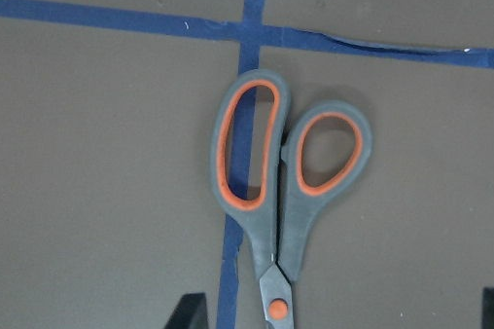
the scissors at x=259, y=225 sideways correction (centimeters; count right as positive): -3.6
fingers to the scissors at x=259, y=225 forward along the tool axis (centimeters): 6.2
